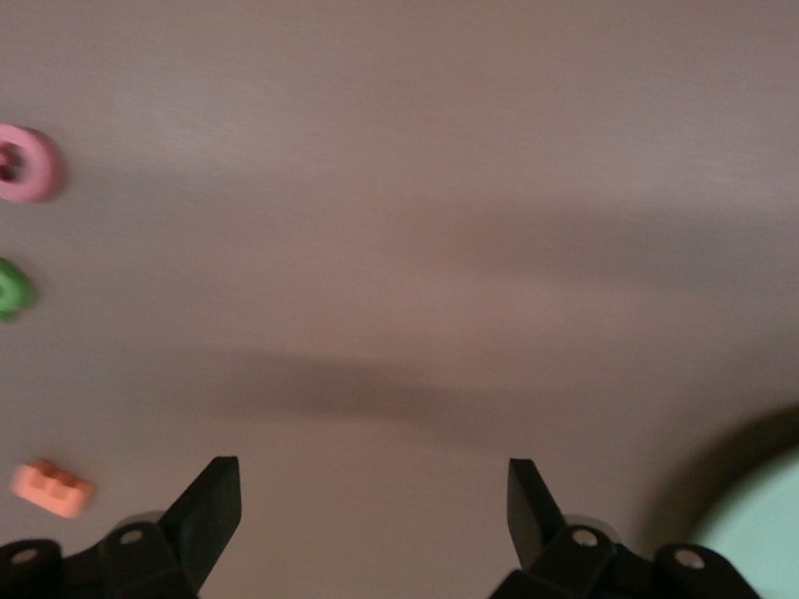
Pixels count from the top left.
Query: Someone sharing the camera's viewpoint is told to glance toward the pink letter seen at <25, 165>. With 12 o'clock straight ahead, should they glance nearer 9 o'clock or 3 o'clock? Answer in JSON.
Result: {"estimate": "9 o'clock"}
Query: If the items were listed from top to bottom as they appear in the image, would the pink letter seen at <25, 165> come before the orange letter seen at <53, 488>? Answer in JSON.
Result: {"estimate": "yes"}
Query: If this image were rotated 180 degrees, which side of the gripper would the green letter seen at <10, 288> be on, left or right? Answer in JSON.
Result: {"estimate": "right"}
